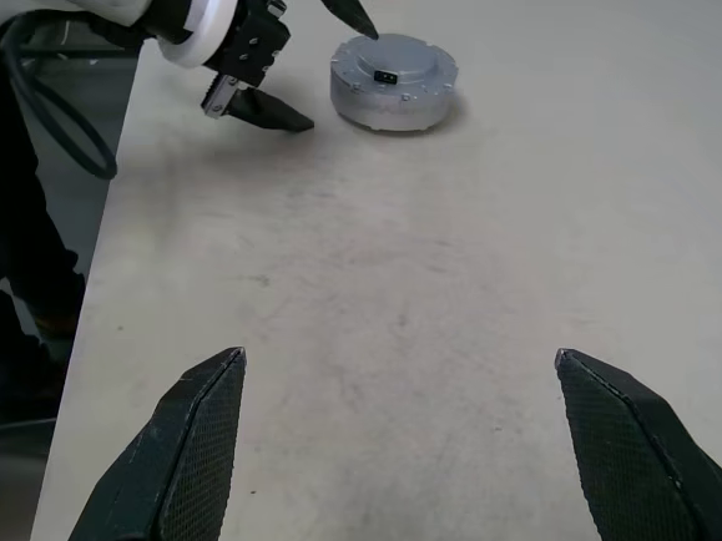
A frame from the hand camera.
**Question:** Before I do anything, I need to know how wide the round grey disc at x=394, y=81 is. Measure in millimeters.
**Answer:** about 84 mm

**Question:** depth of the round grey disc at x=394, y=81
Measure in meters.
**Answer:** about 0.329 m

